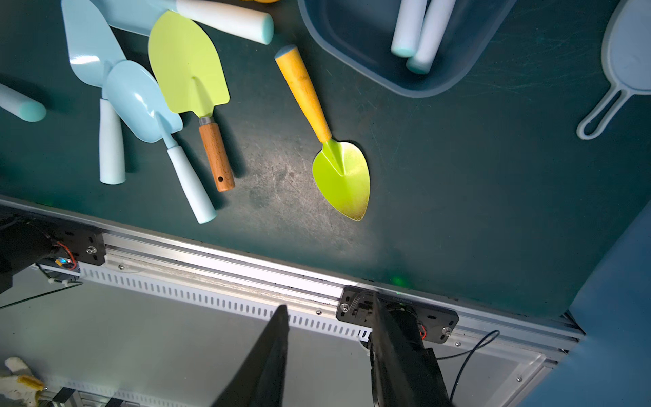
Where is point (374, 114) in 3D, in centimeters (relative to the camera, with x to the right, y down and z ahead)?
(6.0, -8.8, 27.8)

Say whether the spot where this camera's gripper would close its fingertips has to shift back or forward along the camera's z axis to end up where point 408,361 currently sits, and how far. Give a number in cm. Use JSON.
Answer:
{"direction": "back", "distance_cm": 2.6}

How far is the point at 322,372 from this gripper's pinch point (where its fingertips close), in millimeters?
484

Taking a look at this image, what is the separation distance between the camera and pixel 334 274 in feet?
1.243

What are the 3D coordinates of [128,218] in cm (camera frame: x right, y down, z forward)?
(-31.3, 4.0, 36.2)

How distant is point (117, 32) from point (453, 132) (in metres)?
0.409

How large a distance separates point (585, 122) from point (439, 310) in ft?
1.001

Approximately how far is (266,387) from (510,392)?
63.1 centimetres

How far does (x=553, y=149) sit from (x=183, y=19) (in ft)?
1.485

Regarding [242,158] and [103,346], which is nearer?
[242,158]

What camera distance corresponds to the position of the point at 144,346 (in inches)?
18.99

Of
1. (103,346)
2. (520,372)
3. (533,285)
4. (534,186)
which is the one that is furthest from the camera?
(103,346)

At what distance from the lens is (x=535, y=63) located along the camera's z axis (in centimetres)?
24.8

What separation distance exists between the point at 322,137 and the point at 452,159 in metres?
0.168

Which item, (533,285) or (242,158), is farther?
(533,285)

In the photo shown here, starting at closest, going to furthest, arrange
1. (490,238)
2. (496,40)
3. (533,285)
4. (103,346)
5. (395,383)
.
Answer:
(395,383)
(496,40)
(490,238)
(533,285)
(103,346)

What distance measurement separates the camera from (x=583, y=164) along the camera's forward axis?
28.4 cm

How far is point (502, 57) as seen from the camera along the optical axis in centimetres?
24.7

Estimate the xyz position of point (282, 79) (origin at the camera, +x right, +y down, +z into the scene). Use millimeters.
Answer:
(-50, -123, 269)

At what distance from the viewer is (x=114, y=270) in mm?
399

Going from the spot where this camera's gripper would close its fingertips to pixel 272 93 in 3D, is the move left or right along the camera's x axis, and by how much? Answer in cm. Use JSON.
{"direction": "left", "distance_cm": 6.9}

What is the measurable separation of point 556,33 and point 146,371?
87.9 cm

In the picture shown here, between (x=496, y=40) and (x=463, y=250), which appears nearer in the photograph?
(x=496, y=40)

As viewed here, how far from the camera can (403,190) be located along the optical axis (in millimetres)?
312

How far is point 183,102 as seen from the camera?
0.274m

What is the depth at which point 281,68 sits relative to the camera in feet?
0.768

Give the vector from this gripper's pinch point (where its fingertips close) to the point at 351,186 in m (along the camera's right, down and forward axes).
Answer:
(0.030, -0.059, 0.213)
